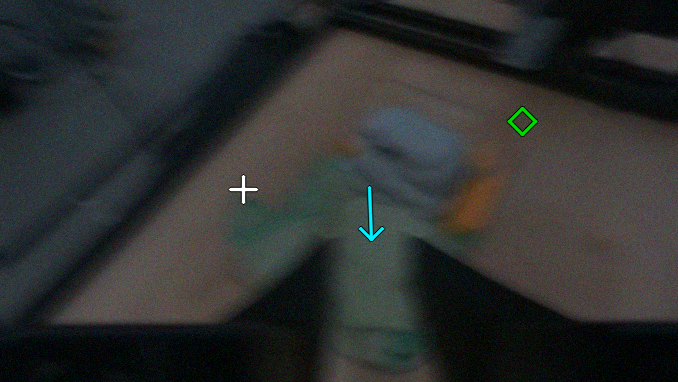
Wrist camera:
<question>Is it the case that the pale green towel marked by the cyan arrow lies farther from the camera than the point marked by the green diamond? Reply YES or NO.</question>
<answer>NO</answer>
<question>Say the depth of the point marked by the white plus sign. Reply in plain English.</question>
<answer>I'd say 42.6 cm.</answer>
